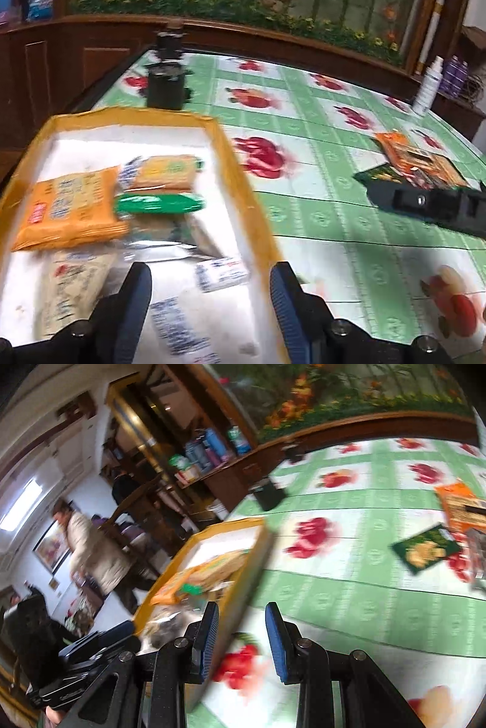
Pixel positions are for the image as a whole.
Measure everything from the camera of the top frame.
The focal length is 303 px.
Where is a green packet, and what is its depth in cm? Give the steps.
Location: (160, 203)
Edge pixels: (115, 205), (204, 202)
Size in pixels = √((204 − 115)² + (205 − 202)²) = 89 px
Physical size ≈ 6.4 cm
Distance = focal length × physical size ÷ size in pixels = 303 × 6.4 ÷ 89 = 21.8 cm
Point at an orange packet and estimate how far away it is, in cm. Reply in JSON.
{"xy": [71, 211], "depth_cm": 18.9}
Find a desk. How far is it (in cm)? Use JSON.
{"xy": [337, 232], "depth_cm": 27.8}
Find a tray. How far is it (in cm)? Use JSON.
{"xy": [238, 175], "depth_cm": 26.1}
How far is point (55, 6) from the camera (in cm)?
108.0
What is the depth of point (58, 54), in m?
1.222
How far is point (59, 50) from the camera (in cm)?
121.1
